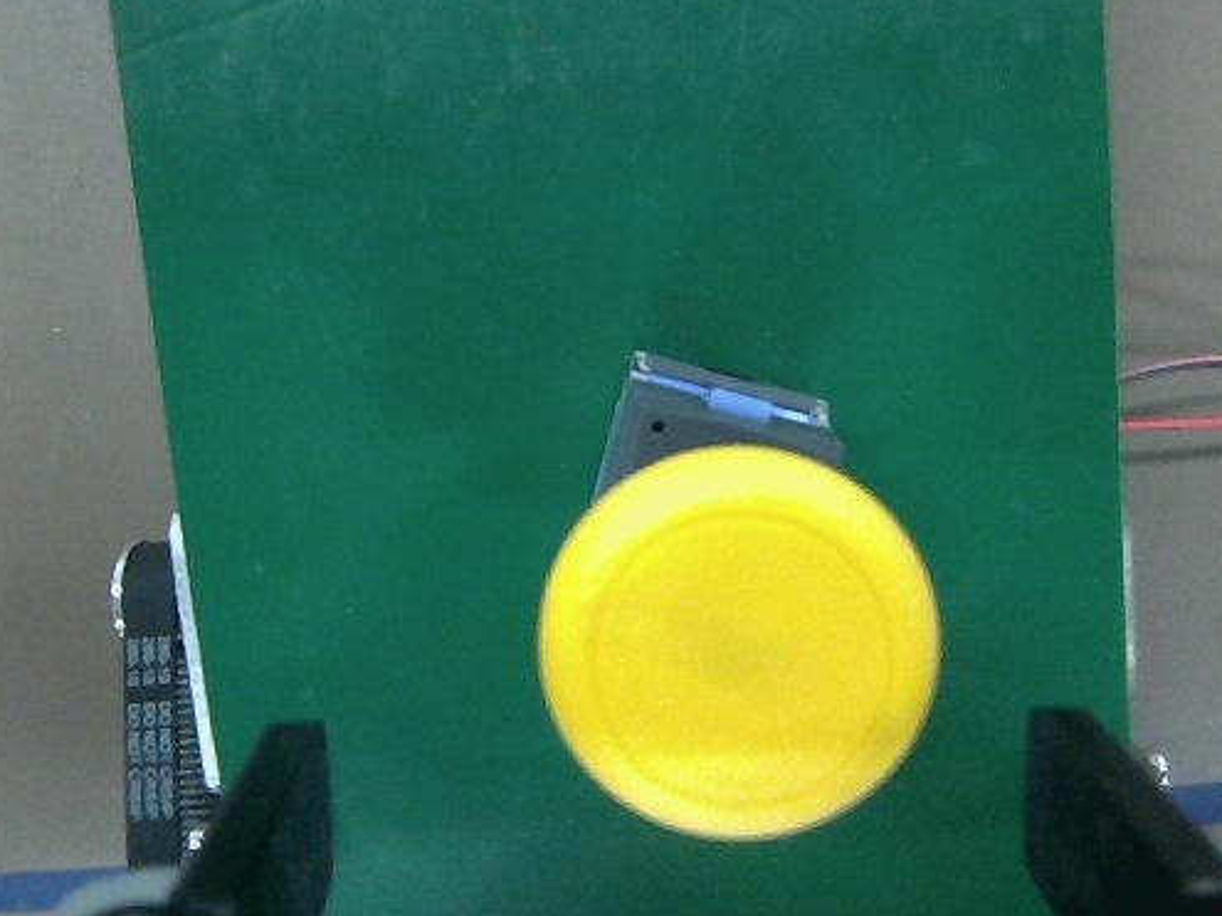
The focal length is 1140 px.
<question>For a two-finger grasp, how wide is the yellow button?
[A] 0.018m
[B] 0.048m
[C] 0.029m</question>
<answer>[B] 0.048m</answer>
<question>Could you estimate how far the yellow button is from the camera?
[A] 0.289m
[B] 0.132m
[C] 1.378m
[D] 0.631m</question>
<answer>[B] 0.132m</answer>
